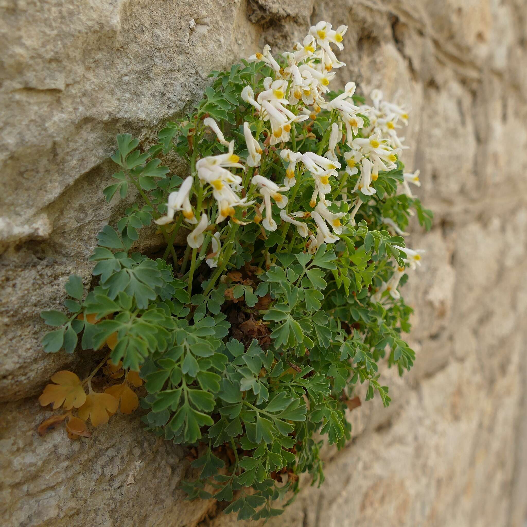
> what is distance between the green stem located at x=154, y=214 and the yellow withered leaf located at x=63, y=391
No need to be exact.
around 6 cm
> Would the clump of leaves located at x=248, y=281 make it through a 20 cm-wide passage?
yes
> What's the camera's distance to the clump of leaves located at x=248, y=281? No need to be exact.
around 22 cm
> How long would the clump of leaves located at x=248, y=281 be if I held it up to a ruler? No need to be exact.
around 14 cm
